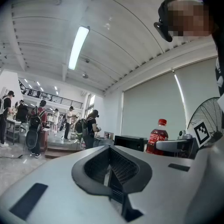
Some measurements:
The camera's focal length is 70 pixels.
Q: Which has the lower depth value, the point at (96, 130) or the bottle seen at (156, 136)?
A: the bottle seen at (156, 136)
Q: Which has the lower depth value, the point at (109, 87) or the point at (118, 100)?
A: the point at (118, 100)
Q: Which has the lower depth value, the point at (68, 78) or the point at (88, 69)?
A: the point at (88, 69)
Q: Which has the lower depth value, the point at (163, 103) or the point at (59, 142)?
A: the point at (163, 103)
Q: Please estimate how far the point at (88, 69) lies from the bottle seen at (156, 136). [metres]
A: around 2.36 m
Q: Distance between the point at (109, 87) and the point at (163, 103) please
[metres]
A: around 2.12 m
